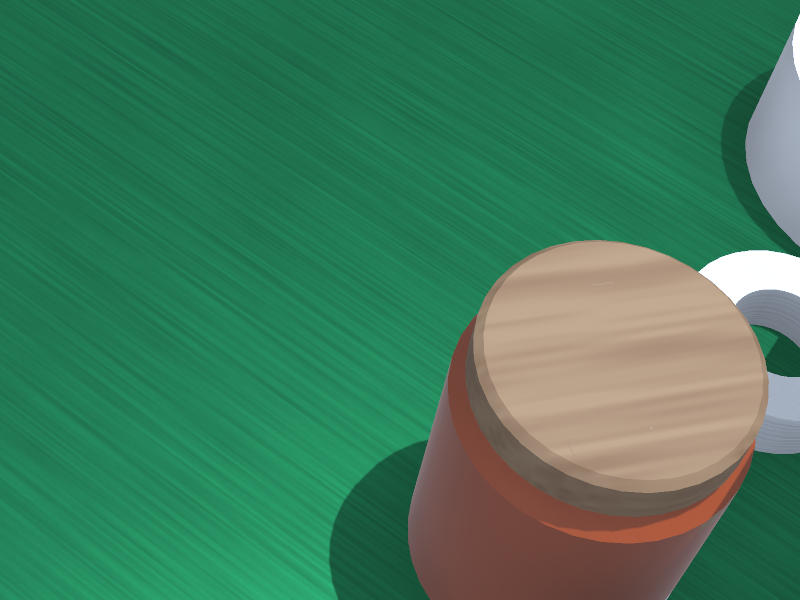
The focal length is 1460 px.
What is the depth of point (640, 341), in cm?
33.2
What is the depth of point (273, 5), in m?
0.520
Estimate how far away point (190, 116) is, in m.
0.485
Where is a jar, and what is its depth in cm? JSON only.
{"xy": [587, 430], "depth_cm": 31.6}
